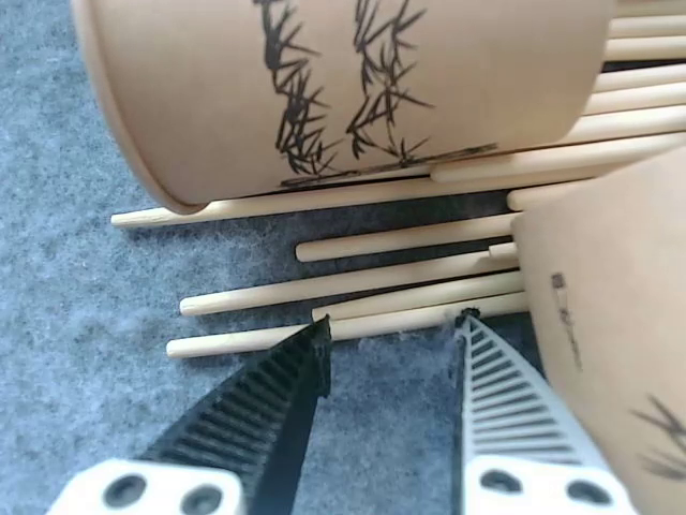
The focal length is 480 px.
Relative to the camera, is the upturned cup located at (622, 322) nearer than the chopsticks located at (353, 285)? yes
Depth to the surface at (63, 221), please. 0.161 m, roughly.
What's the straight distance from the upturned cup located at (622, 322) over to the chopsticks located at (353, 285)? It comes to 0.075 m.
